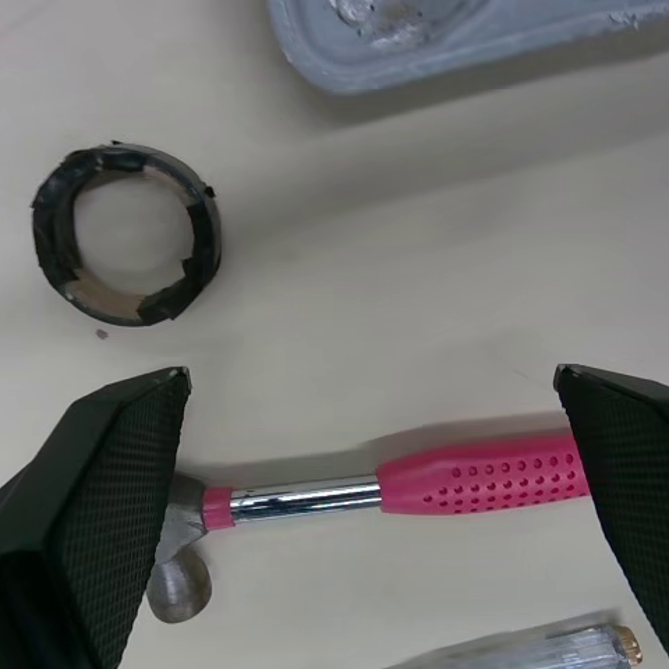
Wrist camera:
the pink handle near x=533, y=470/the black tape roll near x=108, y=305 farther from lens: the pink handle
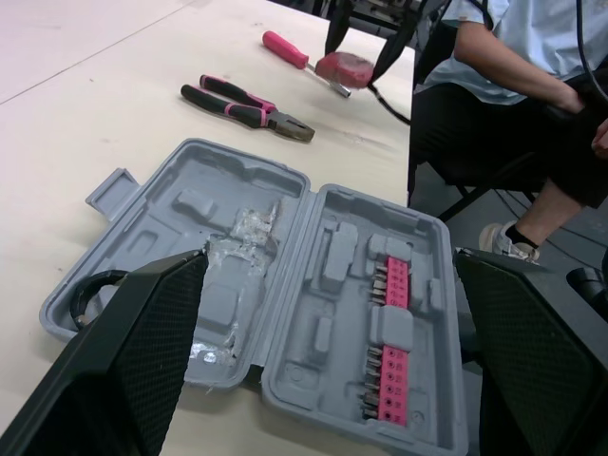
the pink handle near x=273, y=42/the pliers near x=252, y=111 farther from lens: the pink handle
